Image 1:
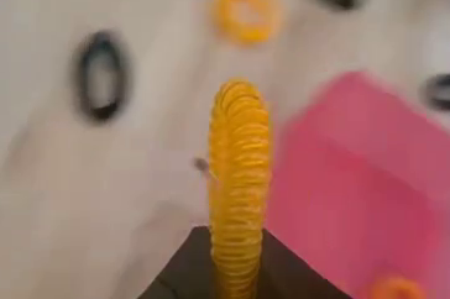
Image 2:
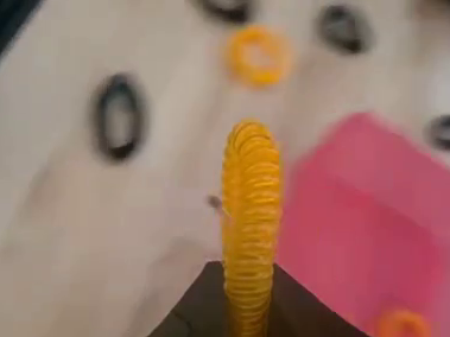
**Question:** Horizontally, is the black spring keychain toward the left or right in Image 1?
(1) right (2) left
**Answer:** 2

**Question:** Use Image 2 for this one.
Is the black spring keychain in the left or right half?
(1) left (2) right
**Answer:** 1

